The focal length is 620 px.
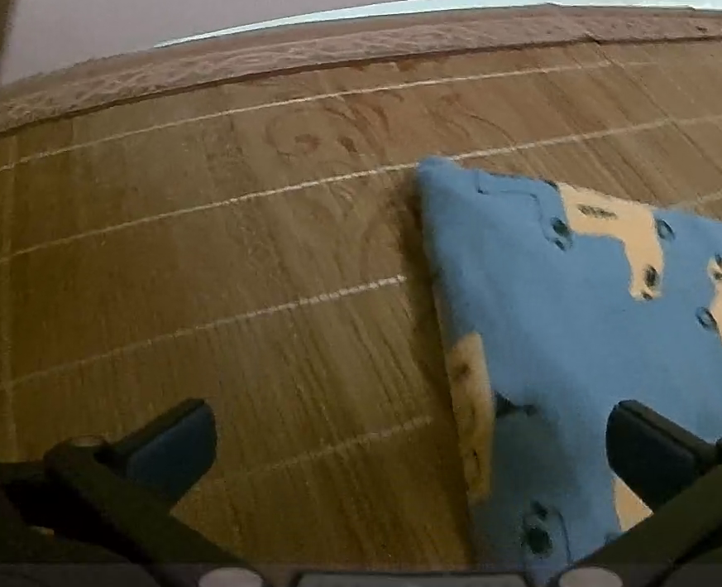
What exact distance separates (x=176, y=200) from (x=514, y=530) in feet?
0.641

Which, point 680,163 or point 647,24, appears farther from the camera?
point 647,24

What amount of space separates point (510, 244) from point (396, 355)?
69 mm

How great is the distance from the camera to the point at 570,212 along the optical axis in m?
0.263

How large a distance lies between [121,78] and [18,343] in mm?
178

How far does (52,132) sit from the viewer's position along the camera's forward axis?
0.294m

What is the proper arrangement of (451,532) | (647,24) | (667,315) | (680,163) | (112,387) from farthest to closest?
(647,24), (680,163), (667,315), (112,387), (451,532)

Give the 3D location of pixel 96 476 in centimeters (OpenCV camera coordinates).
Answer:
(-4.1, 2.8, 8.5)

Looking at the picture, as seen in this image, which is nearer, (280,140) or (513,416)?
(513,416)

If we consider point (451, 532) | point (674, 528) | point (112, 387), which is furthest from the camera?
point (112, 387)

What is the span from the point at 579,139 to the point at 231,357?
221mm

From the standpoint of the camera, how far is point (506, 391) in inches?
8.28

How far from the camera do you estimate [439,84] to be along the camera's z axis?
1.110 ft

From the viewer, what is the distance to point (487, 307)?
231 mm

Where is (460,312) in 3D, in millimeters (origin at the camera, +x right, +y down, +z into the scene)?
(37, 7, 231)

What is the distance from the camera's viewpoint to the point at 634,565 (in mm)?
61

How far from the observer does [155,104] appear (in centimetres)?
31.1

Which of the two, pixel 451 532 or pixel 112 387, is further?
pixel 112 387

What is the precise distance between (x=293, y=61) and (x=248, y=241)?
0.140 m

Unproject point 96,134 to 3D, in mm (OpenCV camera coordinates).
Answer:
(-140, -81, 294)

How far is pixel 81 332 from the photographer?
22.2 cm

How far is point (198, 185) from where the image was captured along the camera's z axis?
27.5 centimetres

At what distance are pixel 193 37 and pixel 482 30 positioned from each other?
0.631 feet
